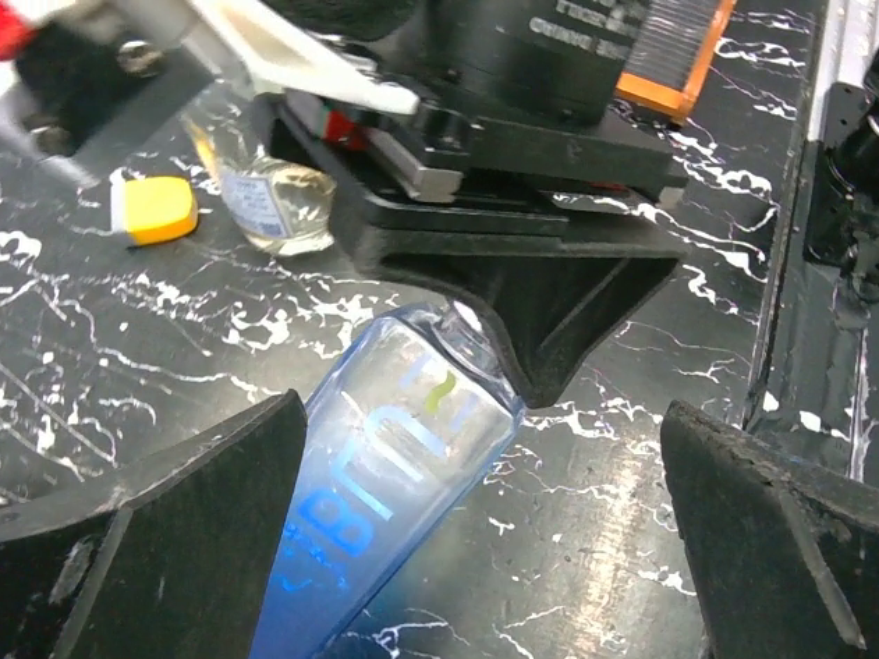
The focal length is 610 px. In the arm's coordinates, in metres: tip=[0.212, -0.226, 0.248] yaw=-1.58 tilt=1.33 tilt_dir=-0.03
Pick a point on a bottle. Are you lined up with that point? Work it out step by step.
Bottle: at (414, 407)
Spot straight below the gripper: (469, 456)
Error right in the picture ≈ -0.017 m
Error up in the picture ≈ 0.016 m
Picture right, in the arm's axes = (cos(yaw), sin(yaw)) = (cos(-1.58), sin(-1.58)) = (-0.009, -1.000)
Picture up, in the arm's axes = (-sin(yaw), cos(yaw)) = (1.000, -0.009)
Move = error right * picture right + error up * picture up = -0.017 * (-0.009, -1.000) + 0.016 * (1.000, -0.009) = (0.016, 0.017) m
Goal = tip + move = (0.212, -0.226) + (0.016, 0.017) = (0.228, -0.209) m
Distance to move = sqrt(0.016^2 + 0.017^2) = 0.023 m
Lined up (within 0.02 m)? 0.023 >= 0.02, so no
